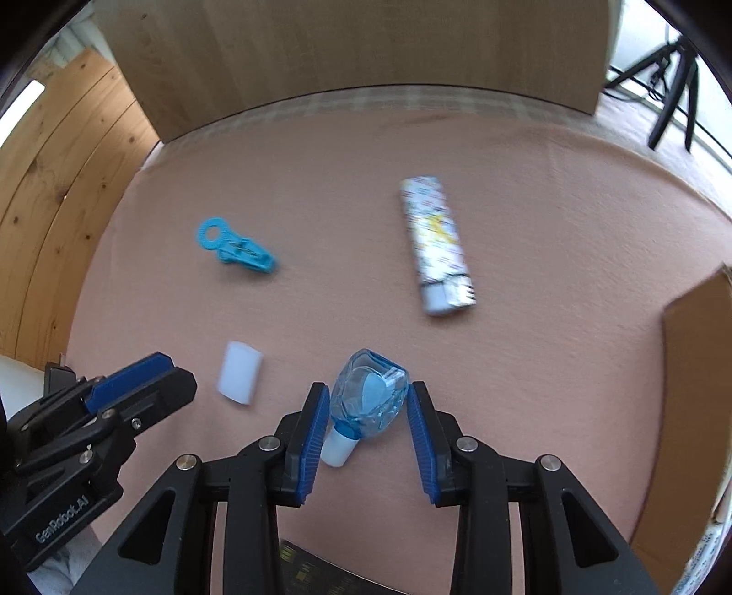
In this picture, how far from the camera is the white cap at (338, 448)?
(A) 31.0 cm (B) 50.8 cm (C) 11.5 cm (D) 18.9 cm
(C) 11.5 cm
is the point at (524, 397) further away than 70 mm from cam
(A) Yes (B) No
(A) Yes
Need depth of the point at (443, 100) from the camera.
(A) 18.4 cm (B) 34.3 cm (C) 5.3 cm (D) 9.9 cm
(A) 18.4 cm
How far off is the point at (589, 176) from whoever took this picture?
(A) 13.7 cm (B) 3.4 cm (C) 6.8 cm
(A) 13.7 cm
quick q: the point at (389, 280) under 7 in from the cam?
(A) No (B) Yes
(B) Yes
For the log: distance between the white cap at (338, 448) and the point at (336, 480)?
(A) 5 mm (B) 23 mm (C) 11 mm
(B) 23 mm
